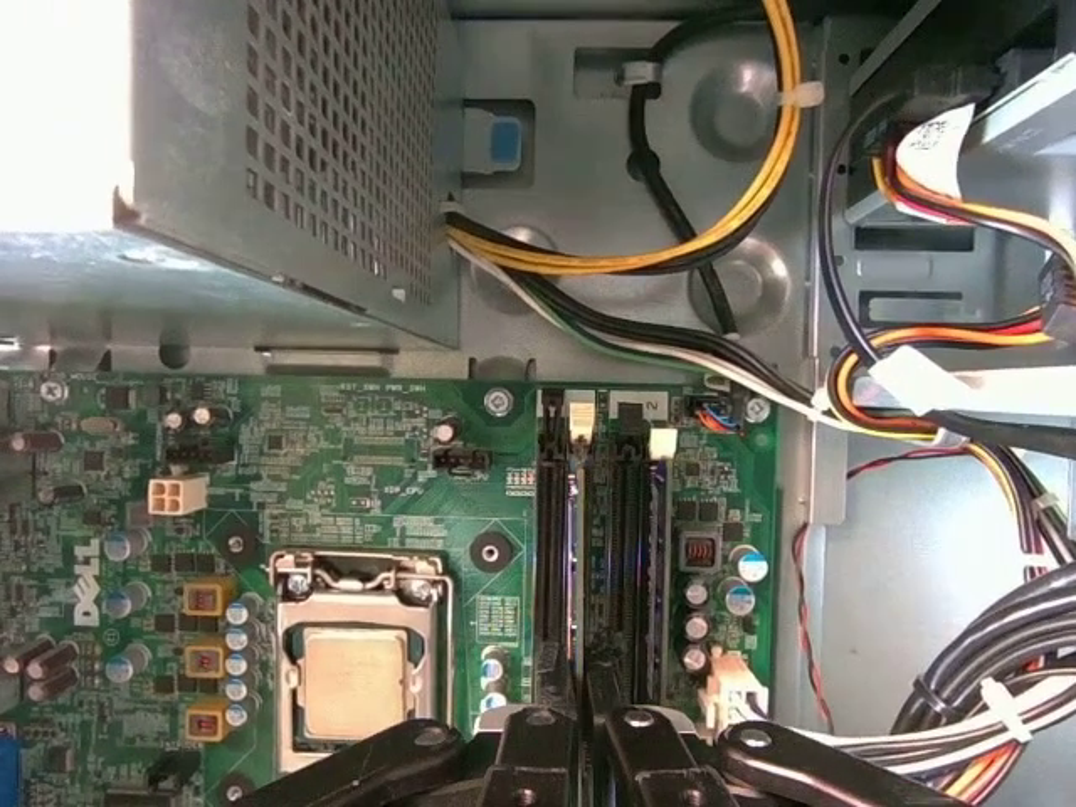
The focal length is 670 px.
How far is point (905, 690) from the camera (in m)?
0.203
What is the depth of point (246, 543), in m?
0.194
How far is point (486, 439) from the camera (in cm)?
19.1
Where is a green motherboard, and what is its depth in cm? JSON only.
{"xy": [266, 570], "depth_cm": 19.4}
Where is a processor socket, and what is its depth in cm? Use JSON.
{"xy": [360, 621], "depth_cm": 18.9}
